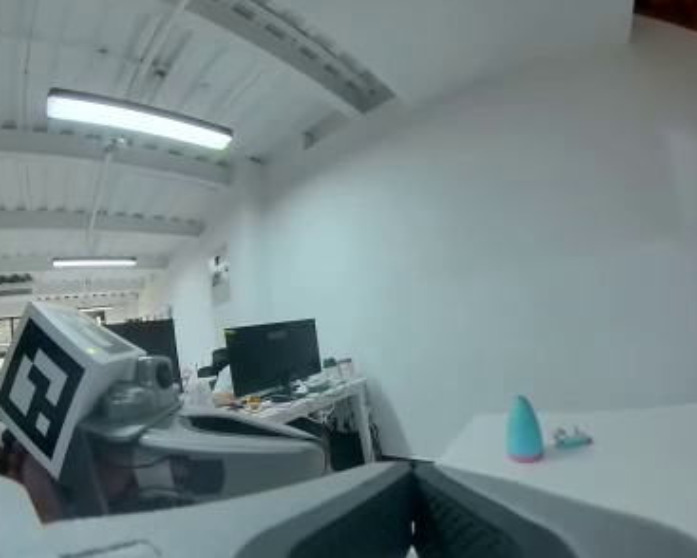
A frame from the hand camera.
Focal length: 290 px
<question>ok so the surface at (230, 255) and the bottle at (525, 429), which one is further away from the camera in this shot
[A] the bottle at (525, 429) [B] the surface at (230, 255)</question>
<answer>B</answer>
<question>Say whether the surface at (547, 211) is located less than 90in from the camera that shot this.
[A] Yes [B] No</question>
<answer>A</answer>
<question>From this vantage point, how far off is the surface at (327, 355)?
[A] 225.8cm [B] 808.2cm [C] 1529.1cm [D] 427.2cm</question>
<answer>A</answer>
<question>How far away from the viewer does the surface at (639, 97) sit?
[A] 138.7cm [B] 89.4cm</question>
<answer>B</answer>
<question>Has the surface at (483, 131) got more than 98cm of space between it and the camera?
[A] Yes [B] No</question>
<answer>A</answer>
